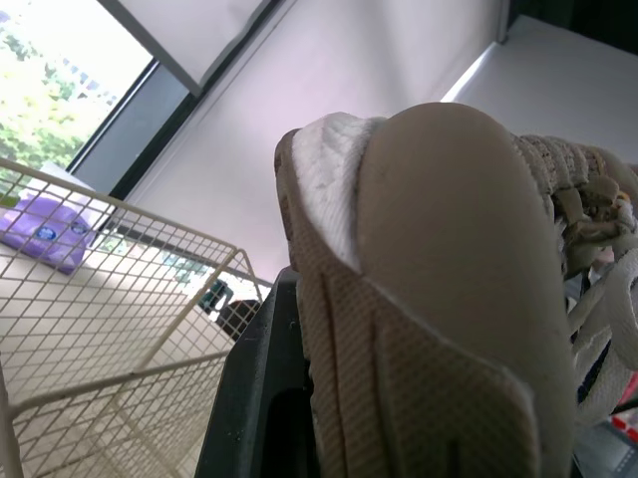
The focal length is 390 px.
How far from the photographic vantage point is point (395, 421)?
6.2 centimetres

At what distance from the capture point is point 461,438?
59 mm

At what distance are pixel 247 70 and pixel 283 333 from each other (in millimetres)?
1096

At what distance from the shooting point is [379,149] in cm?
7.7

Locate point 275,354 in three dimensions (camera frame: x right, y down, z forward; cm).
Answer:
(-0.8, 2.1, 7.1)

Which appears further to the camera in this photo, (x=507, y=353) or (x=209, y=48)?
(x=209, y=48)

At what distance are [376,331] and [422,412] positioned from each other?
0.047 feet

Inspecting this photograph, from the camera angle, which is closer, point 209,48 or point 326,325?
point 326,325

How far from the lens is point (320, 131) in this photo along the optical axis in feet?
0.272

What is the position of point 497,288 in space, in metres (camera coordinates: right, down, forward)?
(0.031, 0.009, 0.068)

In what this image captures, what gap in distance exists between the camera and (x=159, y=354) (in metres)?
0.482

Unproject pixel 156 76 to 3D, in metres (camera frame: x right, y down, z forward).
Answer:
(-0.419, -0.417, 1.001)

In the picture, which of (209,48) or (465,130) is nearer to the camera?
(465,130)

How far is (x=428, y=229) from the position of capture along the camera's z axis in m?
0.072

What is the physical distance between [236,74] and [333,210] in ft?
3.520

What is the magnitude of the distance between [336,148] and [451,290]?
0.035 meters

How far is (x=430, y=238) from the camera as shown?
0.071 meters

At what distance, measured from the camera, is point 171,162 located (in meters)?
1.021

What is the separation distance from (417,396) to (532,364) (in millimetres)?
19

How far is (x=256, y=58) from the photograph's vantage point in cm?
104.7
